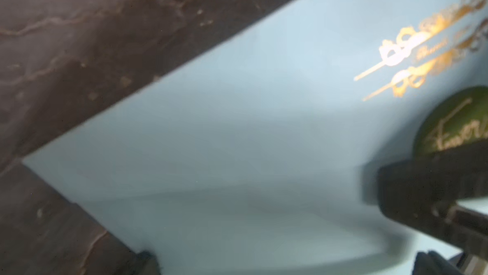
Query: gripper to the light blue envelope seen at (354, 83) move?? left right up down fwd back
Report lengths in centimetres.
Result: Right by 1.9 centimeters, up by 6.0 centimeters, forward by 0.7 centimeters.
